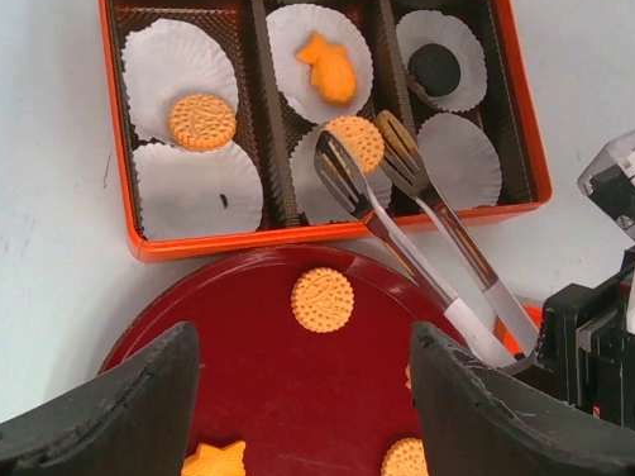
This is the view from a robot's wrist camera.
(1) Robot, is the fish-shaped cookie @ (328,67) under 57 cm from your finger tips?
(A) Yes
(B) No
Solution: A
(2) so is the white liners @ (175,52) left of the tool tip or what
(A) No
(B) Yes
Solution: B
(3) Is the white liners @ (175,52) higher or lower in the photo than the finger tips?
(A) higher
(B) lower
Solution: A
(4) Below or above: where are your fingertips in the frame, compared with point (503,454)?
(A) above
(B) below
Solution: A
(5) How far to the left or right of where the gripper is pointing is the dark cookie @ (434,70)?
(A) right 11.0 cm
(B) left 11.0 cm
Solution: A
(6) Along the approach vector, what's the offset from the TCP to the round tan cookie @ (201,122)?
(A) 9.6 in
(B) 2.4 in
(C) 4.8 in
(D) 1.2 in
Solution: A
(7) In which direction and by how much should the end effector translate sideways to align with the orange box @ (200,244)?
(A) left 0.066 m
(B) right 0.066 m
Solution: A
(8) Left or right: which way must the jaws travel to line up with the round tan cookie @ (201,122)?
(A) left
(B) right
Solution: A
